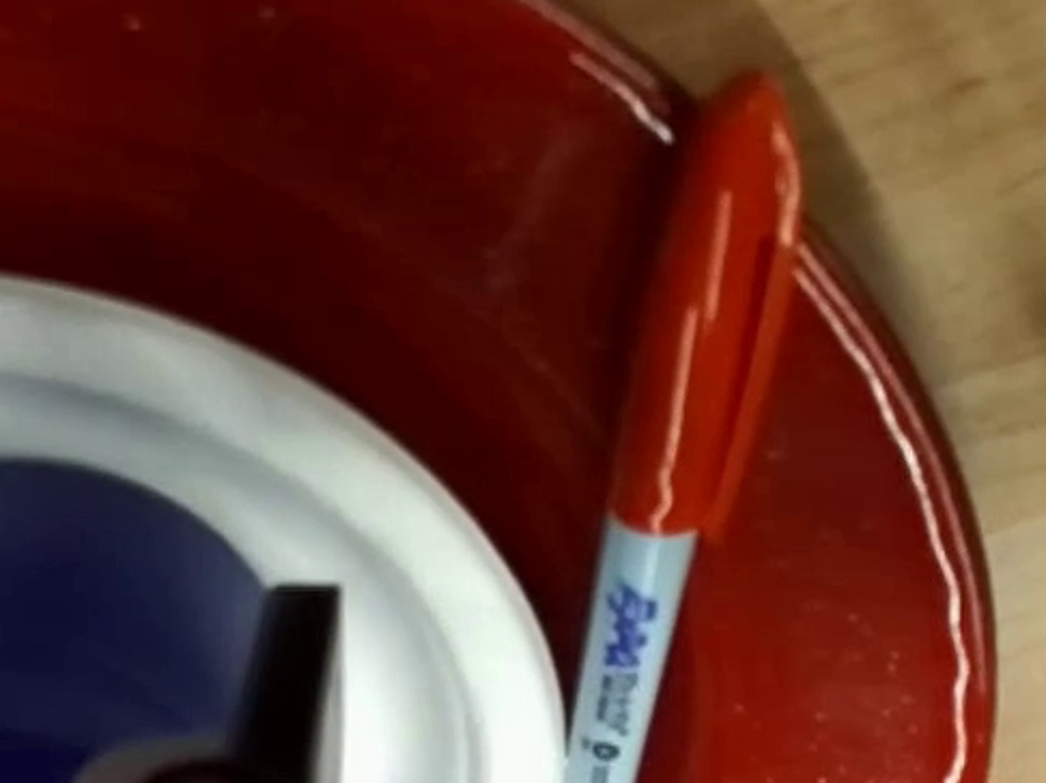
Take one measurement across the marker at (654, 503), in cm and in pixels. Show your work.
Actual span ≈ 1.3 cm
Edge pixels: (613, 494), (724, 519)
Span in pixels = sqrt((724 - 613)^2 + (519 - 494)^2) = 114 px
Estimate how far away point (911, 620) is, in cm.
18.5
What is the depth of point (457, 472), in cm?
18.5
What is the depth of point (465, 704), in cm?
20.6
